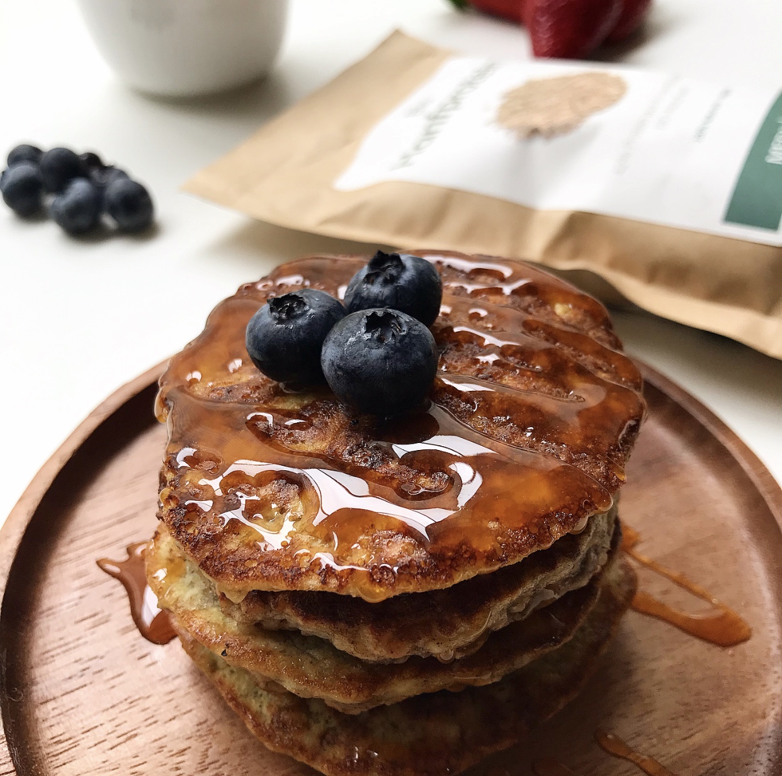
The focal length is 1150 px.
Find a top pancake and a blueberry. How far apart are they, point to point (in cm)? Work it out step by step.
Top pancake: pixel (415, 466), depth ≈ 17.3 cm
Blueberry: pixel (380, 361), depth ≈ 17.0 cm
Gap across the image ≈ 1.7 cm
Depth gap = 17.3 − 17.0 = 0.3 cm
Distance = √(gap across the image² + depth gap²) = √(1.7² + 0.3²) = 1.7 cm
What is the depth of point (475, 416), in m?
0.182
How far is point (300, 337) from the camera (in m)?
0.179
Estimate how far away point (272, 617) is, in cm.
17.8
